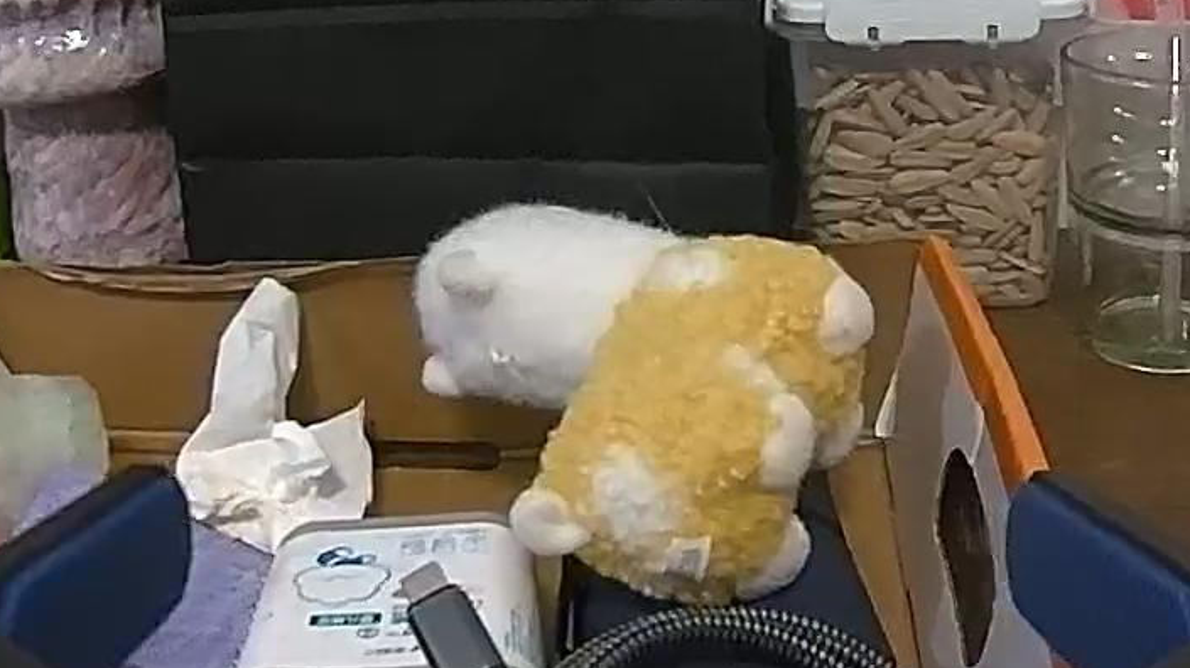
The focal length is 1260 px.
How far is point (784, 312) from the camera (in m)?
0.286
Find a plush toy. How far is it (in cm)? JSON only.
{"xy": [728, 375], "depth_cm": 26.1}
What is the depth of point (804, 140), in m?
0.475
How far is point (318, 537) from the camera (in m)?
0.280
